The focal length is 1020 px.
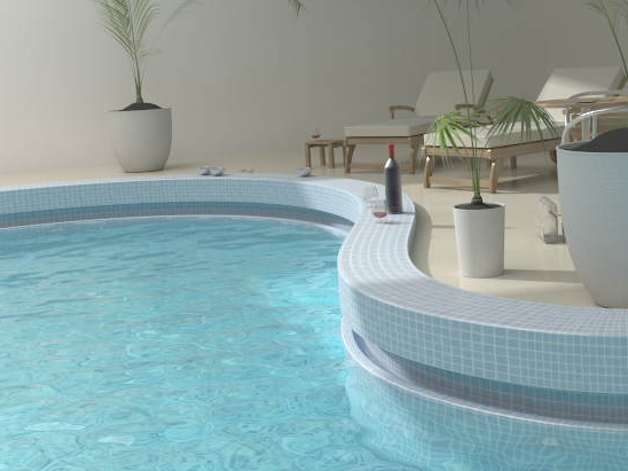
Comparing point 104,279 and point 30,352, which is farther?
point 104,279

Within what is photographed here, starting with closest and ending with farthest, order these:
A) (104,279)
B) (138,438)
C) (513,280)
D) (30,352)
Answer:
(138,438) → (513,280) → (30,352) → (104,279)

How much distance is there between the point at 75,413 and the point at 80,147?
7.78m

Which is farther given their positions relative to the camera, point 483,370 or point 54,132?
point 54,132

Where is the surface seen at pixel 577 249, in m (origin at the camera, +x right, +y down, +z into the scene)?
(1.04, 0.06, 3.99)

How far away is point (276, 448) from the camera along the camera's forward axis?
11.6ft

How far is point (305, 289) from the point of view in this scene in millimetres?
5914

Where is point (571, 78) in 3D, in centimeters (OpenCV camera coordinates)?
(222, -136, 861)

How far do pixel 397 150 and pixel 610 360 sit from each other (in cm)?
800

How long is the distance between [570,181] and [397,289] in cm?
86

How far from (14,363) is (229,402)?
51.2 inches

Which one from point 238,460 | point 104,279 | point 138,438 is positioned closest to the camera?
point 238,460

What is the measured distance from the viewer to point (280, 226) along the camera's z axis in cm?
822

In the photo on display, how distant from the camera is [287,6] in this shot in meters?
11.9

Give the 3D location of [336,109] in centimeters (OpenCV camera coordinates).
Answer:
(27, -153, 1227)

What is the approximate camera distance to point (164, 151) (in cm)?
1063

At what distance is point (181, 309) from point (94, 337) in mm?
589

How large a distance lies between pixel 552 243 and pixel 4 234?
5.12m

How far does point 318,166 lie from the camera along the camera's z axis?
1011cm

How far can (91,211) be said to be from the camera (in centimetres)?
929

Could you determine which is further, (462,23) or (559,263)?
(462,23)

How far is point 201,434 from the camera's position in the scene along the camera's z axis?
3.72 meters

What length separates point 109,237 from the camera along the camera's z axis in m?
8.22
